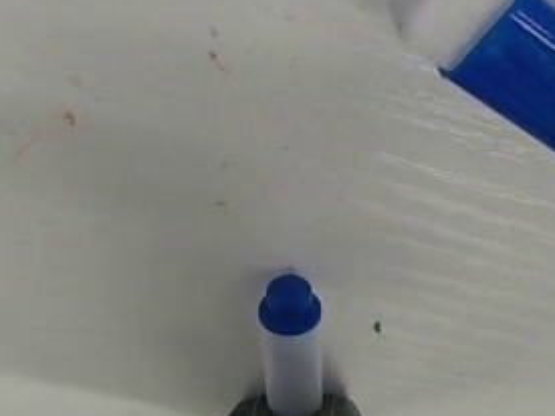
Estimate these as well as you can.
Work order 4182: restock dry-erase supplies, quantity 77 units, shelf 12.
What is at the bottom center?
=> It is a white marker-like object with a blue tip.
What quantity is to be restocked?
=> The quantity to be restocked is 77 units.
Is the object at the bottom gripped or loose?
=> Held in the gripper
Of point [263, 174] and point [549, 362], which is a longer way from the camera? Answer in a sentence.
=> I think point [549, 362].
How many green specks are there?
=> One
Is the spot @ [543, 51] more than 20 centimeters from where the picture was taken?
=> nope
